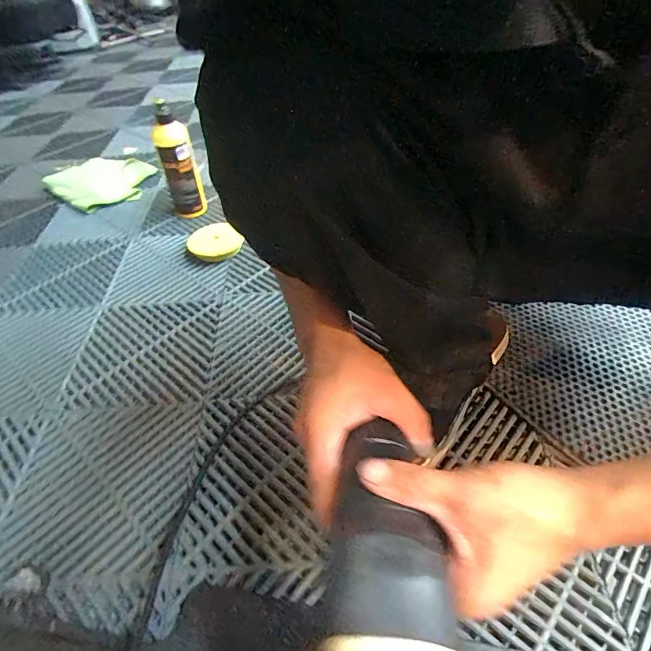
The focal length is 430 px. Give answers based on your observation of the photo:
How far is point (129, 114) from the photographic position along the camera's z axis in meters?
1.255

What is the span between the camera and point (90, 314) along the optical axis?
0.678 meters

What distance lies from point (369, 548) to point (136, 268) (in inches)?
26.99

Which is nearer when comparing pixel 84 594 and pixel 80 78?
pixel 84 594

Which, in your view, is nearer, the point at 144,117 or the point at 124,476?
the point at 124,476

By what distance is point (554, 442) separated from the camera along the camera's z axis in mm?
477

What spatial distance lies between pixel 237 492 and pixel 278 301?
301mm

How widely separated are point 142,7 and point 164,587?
2.506 m

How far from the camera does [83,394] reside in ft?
1.863

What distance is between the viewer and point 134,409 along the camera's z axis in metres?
0.553

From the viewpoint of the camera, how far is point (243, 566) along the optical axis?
16.30 inches

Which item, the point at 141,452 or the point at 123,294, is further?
the point at 123,294

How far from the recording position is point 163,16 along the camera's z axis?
2.069 meters

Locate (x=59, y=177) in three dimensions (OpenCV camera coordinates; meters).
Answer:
(-0.591, -0.329, 0.948)

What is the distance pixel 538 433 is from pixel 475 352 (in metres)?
0.132

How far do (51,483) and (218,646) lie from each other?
26.8 cm

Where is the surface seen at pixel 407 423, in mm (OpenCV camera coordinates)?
(61, 72, 316)

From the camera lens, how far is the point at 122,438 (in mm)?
522

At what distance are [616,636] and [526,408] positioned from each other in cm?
22.1

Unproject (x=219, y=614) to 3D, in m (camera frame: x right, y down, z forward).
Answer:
(-0.096, 0.262, 0.388)

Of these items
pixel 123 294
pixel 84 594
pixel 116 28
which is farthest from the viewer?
pixel 116 28

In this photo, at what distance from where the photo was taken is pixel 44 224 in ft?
2.826

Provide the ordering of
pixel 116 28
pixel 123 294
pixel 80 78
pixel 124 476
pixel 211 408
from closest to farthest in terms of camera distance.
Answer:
pixel 124 476 < pixel 211 408 < pixel 123 294 < pixel 80 78 < pixel 116 28
